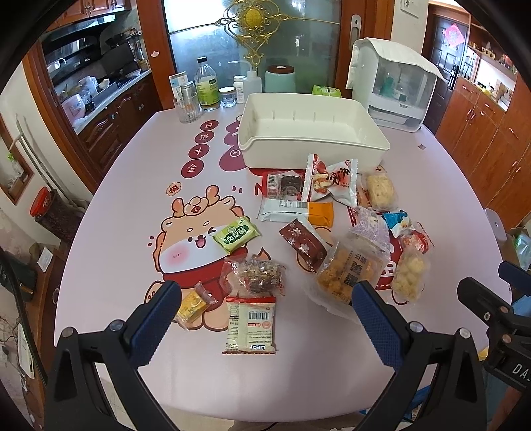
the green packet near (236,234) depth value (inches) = 13
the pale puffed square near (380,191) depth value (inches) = 14
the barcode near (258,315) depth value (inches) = 10
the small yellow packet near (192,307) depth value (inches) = 10
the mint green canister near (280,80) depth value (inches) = 20
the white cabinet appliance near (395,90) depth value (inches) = 17
